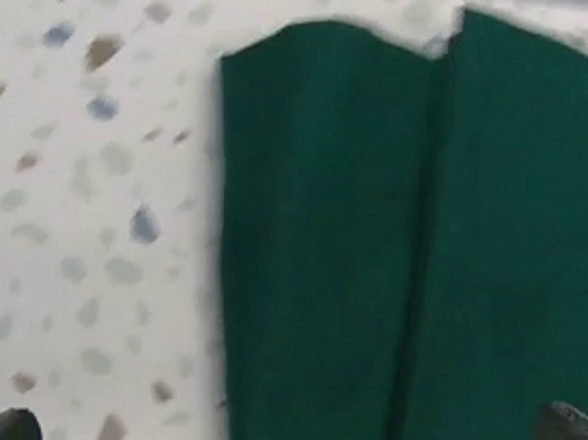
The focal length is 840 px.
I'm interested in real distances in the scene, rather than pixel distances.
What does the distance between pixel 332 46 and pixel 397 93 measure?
0.162 ft

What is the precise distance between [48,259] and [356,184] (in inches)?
6.85

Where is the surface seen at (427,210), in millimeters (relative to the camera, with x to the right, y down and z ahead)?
(77, -5, 485)

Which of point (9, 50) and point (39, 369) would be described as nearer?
point (39, 369)

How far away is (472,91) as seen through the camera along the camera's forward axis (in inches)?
20.20

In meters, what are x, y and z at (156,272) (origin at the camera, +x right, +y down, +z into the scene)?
(-0.073, 0.029, 0.450)

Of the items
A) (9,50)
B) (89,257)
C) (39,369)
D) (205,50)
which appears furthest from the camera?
(205,50)

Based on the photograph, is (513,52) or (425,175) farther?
(513,52)

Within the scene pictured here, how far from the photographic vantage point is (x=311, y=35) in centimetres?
48.2

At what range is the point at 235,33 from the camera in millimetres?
521

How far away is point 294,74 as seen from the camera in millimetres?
479

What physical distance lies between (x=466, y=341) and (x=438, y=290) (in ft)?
0.119

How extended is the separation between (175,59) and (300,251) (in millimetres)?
138

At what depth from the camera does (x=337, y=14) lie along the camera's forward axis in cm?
54.9

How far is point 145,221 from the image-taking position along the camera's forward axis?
1.506 ft

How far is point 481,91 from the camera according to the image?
1.695 feet

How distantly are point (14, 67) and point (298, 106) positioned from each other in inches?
6.17

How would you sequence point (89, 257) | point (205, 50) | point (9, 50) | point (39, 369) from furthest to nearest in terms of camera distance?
point (205, 50), point (9, 50), point (89, 257), point (39, 369)

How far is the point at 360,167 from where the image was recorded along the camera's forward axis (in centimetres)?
48.7

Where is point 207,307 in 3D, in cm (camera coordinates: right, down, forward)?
(-4.6, 4.7, 45.1)

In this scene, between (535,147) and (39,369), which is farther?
(535,147)

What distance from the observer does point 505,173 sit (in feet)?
1.701

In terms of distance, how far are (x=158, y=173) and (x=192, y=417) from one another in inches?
5.35
